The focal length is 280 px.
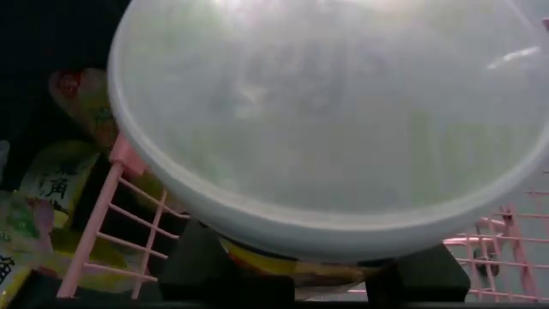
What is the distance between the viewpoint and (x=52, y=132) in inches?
18.71

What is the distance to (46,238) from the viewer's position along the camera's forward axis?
0.235 metres

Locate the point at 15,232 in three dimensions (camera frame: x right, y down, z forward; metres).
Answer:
(-0.228, 0.068, 0.251)

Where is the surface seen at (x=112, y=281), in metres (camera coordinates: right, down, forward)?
(-0.188, 0.148, 0.331)

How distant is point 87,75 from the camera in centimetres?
31.3

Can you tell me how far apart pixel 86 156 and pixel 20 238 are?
25.8cm

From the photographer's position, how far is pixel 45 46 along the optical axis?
0.988ft

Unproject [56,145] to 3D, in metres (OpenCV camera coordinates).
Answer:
(-0.387, -0.018, 0.503)

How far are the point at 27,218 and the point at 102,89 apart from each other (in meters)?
0.146

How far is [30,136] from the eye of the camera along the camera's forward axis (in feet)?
1.619

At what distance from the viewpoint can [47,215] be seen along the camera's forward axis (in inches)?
9.16

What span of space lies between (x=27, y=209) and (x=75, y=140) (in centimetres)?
29.7

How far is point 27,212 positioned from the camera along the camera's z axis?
0.238 meters

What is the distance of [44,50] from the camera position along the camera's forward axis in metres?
0.305

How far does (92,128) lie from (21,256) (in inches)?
6.23

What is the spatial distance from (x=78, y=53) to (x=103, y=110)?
0.208 feet

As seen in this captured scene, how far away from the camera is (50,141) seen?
497mm
